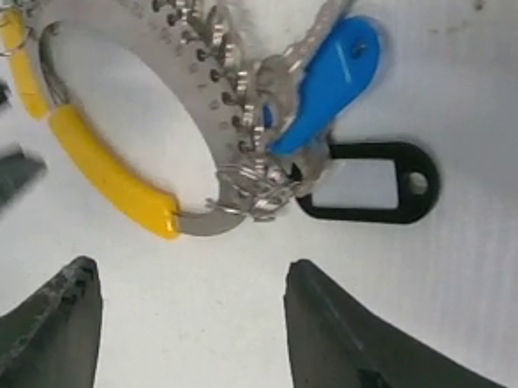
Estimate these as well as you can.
Point to a black tag, then give the depth in cm.
[418, 184], 18.0 cm
how far away is the blue-tagged key from the camera in this shot
around 18.4 cm
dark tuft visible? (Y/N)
N
